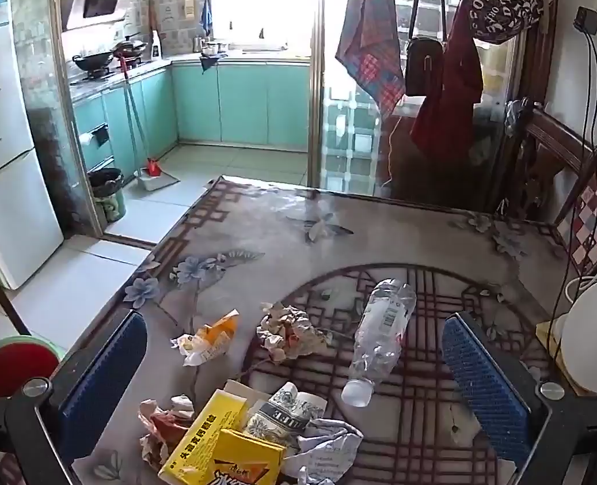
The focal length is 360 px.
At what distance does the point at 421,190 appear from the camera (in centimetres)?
123.4

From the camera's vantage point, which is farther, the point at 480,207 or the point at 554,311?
the point at 480,207

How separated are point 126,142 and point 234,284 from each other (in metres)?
2.10

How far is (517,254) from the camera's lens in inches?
23.61

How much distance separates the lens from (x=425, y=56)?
924mm

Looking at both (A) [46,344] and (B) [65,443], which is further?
(A) [46,344]

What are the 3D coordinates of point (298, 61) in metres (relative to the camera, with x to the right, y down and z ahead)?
(0.005, -1.317, 2.367)

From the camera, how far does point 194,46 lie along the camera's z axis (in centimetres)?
287.3

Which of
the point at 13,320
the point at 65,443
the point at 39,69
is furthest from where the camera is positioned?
the point at 39,69

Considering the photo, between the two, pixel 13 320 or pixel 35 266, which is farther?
pixel 35 266

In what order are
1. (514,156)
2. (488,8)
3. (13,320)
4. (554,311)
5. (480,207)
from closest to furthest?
(554,311), (13,320), (488,8), (514,156), (480,207)

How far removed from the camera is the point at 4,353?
18.62 inches

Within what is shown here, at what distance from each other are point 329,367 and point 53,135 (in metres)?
1.90

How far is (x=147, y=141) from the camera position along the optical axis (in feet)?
8.06

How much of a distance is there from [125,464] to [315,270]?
1.317ft

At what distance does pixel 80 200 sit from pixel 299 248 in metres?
1.70

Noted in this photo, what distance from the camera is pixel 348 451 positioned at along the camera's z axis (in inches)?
11.58

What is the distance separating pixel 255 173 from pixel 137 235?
0.99 meters

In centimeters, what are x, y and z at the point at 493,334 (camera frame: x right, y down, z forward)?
(28.5, 14.1, 45.3)

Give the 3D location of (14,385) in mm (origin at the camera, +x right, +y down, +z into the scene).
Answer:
(-553, 300, 493)

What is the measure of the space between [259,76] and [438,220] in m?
2.23

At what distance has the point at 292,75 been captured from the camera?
242.6 centimetres

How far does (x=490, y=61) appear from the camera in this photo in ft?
3.14
